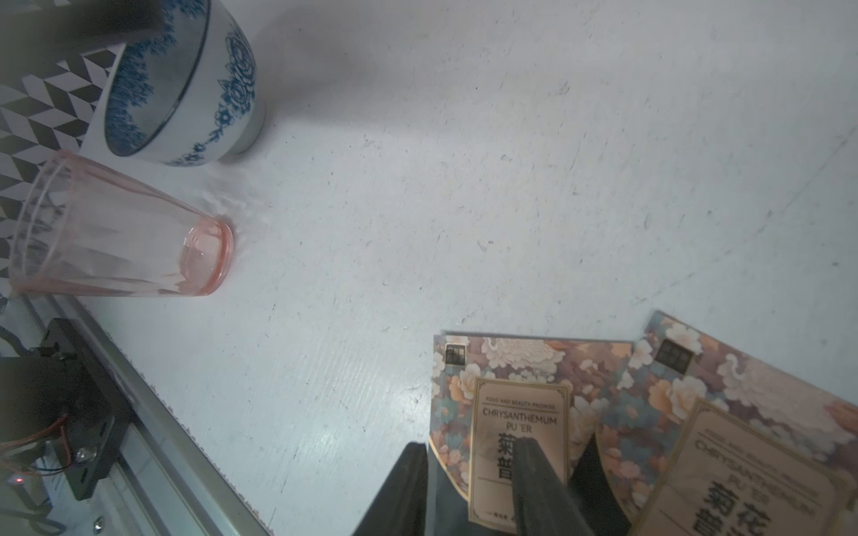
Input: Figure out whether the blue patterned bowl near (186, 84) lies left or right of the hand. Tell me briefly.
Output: I'm going with left.
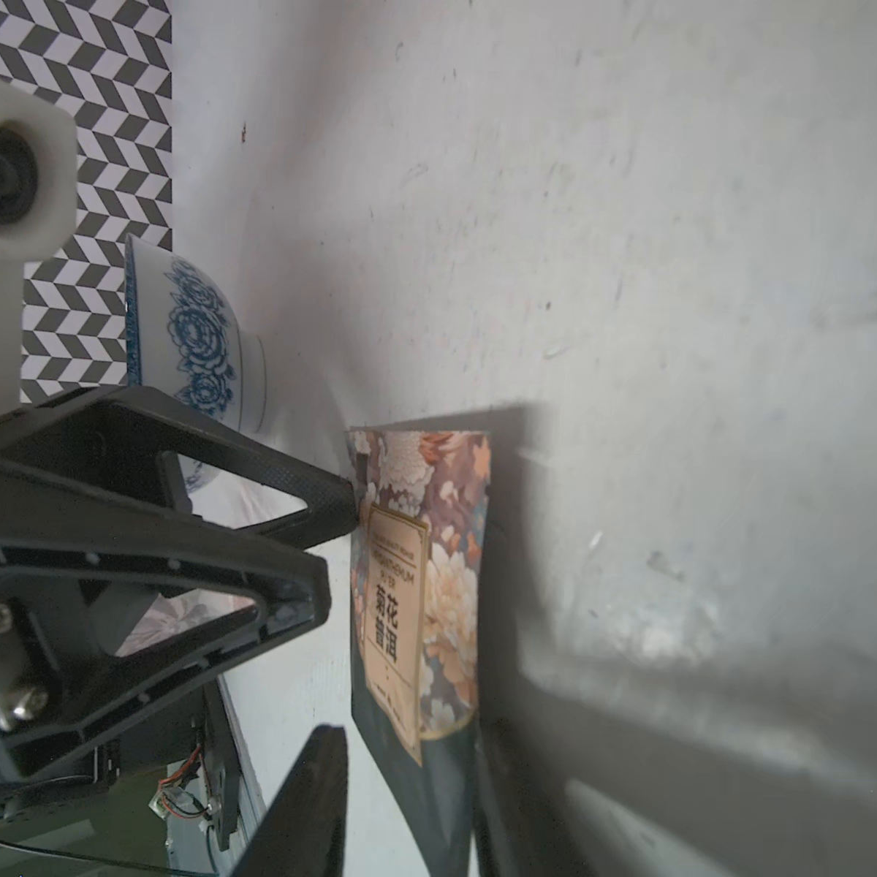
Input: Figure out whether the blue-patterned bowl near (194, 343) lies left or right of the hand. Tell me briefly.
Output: I'm going with left.
